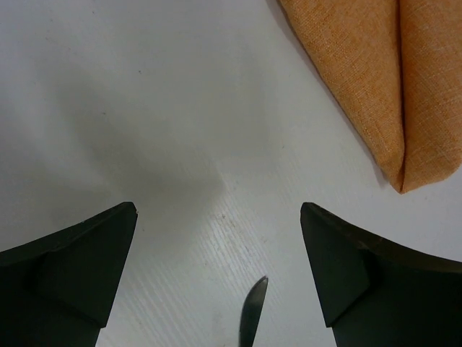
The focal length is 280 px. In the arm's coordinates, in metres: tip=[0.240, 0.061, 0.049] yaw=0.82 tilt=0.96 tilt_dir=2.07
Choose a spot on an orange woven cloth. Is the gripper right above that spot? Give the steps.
Orange woven cloth: pixel (387, 56)
Spot straight below the gripper: (196, 201)
Offset right in the image ≈ 0.165 m
Offset up in the image ≈ 0.120 m
Image right, in the arm's axes = (cos(yaw), sin(yaw)) = (cos(0.82), sin(0.82)) = (0.682, 0.731)
Image up, in the arm's axes = (-sin(yaw), cos(yaw)) = (-0.731, 0.682)
Move = offset right · image right + offset up · image up = 0.165 · (0.682, 0.731) + 0.120 · (-0.731, 0.682) = (0.025, 0.202) m
Target = tip + move = (0.240, 0.061) + (0.025, 0.202) = (0.265, 0.263) m
Distance to move = √(0.025² + 0.202²) = 0.204 m
Lined up (within 0.02 m)? 0.204 ≥ 0.02, so no
